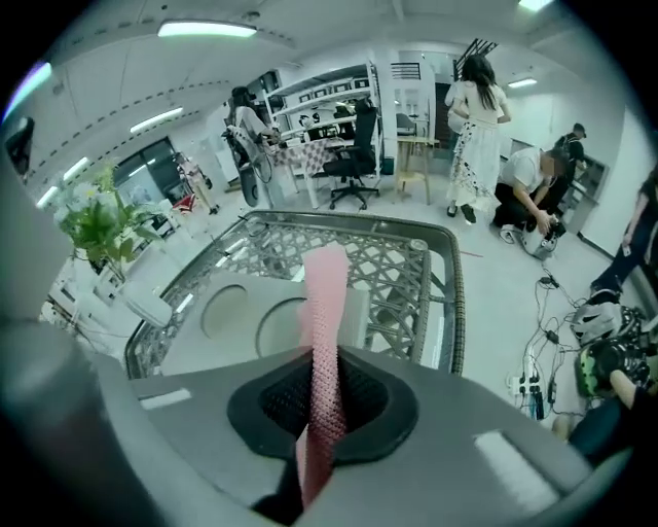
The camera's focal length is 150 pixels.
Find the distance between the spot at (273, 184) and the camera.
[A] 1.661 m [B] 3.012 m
A
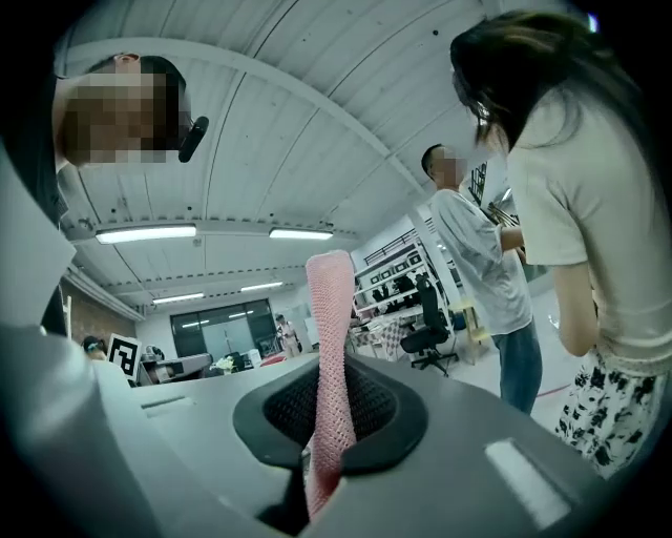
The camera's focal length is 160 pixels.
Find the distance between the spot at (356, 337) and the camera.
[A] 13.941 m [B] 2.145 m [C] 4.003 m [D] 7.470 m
B
